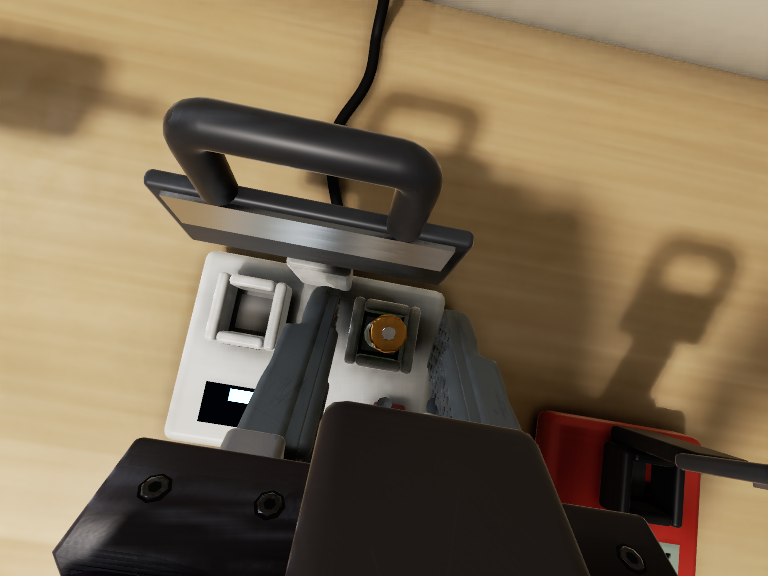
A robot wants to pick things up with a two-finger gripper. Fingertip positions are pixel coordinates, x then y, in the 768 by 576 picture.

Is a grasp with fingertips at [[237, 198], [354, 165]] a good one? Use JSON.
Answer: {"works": false, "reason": "too_narrow"}

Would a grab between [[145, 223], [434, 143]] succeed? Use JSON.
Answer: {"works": true}

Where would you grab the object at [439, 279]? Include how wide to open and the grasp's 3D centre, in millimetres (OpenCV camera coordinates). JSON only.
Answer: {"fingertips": [[320, 93], [323, 304]], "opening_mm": 59, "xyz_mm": [-17, -25, 103]}

